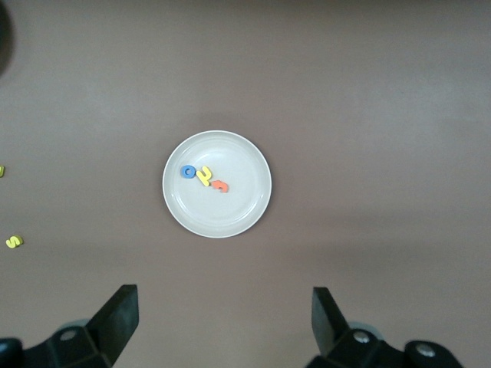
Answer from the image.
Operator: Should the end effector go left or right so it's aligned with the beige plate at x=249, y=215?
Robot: Right.
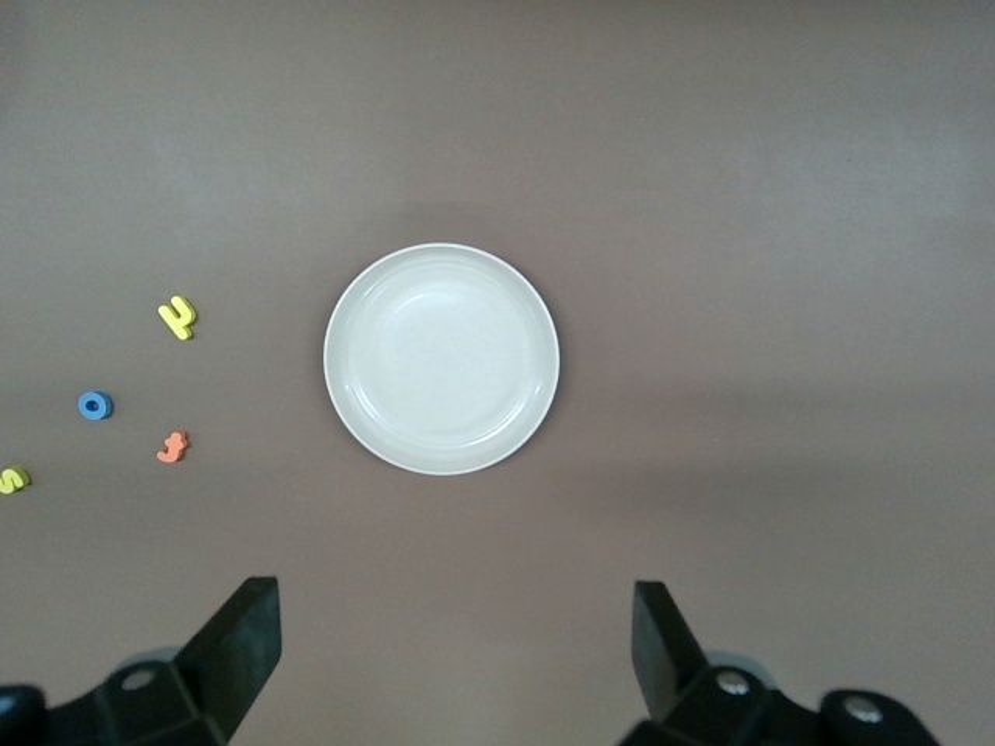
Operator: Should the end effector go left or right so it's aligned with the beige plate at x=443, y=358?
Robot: Left.
